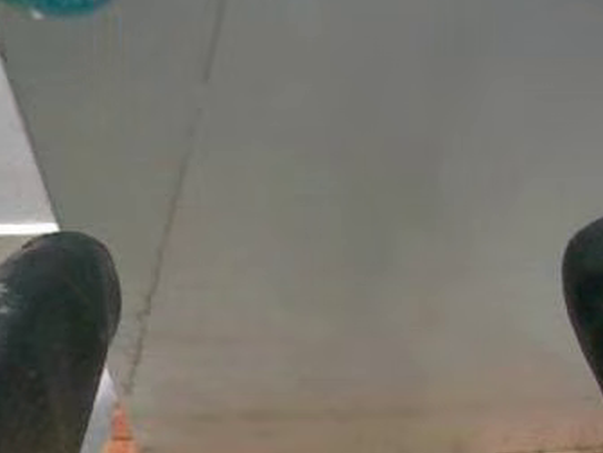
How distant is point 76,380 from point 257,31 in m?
0.32

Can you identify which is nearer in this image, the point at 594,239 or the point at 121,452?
the point at 594,239

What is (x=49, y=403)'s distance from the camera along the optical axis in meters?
0.07

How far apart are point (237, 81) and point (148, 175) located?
8.9 cm

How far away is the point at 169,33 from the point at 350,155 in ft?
0.42

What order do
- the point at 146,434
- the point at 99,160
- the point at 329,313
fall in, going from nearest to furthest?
the point at 99,160 < the point at 329,313 < the point at 146,434

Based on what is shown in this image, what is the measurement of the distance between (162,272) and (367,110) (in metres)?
0.19

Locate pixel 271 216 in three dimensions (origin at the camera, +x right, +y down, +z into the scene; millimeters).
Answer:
(-20, -6, 469)

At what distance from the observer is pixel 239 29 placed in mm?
377

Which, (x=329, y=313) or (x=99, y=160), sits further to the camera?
(x=329, y=313)

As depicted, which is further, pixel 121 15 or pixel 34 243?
pixel 121 15

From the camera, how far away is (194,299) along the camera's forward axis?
1.726ft

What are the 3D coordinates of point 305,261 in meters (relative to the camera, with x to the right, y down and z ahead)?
(0.002, 0.024, 0.498)

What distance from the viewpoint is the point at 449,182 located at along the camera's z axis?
45.1 cm

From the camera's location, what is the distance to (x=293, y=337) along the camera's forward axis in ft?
1.83

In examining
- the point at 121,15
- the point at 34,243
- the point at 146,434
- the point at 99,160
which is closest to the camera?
the point at 34,243

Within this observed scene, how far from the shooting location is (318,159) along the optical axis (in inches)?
17.18

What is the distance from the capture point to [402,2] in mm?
369

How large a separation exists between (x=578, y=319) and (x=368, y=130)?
0.33 m

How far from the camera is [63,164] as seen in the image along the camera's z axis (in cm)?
44.0

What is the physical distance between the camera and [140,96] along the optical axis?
15.94 inches

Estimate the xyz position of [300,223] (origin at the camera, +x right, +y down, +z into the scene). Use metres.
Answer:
(-0.001, -0.001, 0.474)

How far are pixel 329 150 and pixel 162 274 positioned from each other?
157 mm
